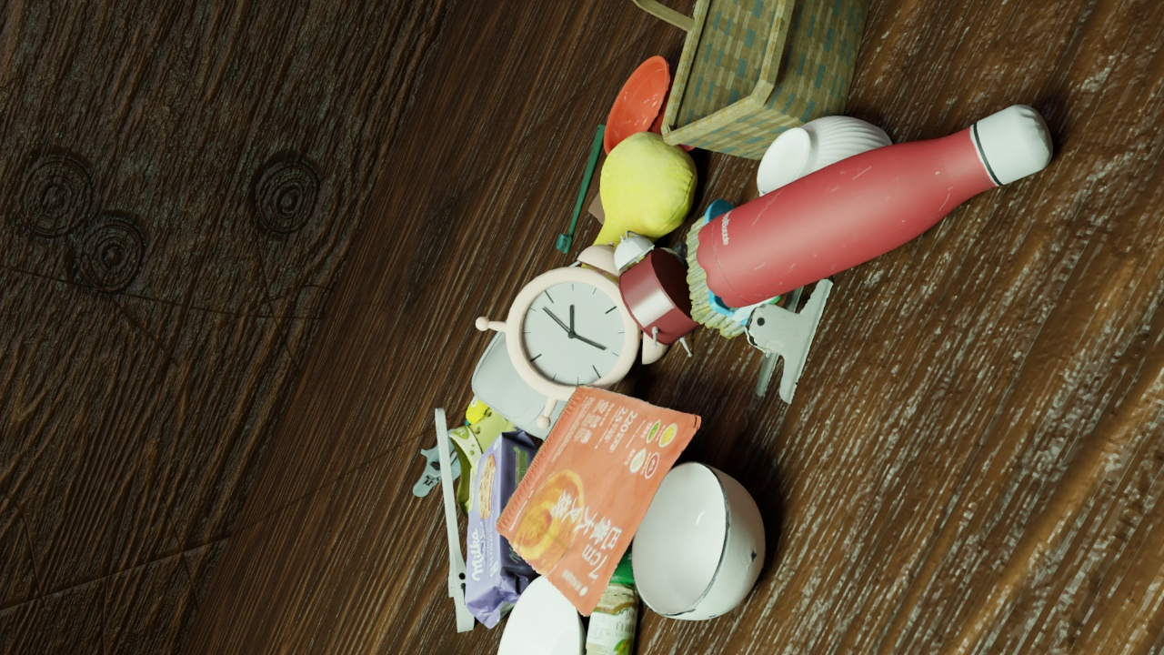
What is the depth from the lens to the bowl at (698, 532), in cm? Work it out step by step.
Opposite edges: (698, 462), (698, 621)
Real size parallel to the image plane ≈ 11.8 cm
Size in pixels = 621 - 462 = 159 px
Focal length ≈ 830 px
Distance = focal length · real size / size in pixels = 830 · 11.8 / 159 = 61.6 cm
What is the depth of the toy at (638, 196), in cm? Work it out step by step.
Opposite edges: (648, 131), (648, 238)
Real size parallel to the image plane ≈ 11.4 cm
Size in pixels = 238 - 131 = 107 px
Distance = focal length · real size / size in pixels = 830 · 11.4 / 107 = 88.4 cm
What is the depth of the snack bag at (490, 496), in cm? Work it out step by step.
Opposite edges: (501, 433), (501, 617)
Real size parallel to the image plane ≈ 20.7 cm
Size in pixels = 617 - 433 = 184 px
Distance = focal length · real size / size in pixels = 830 · 20.7 / 184 = 93.4 cm
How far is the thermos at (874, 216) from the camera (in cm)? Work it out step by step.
Opposite edges: (704, 275), (1047, 124)
Real size parallel to the image plane ≈ 25.8 cm
Size in pixels = √((1047 - 704)² + (275 - 124)²) = 375 px
Distance = focal length · real size / size in pixels = 830 · 25.8 / 375 = 57.1 cm
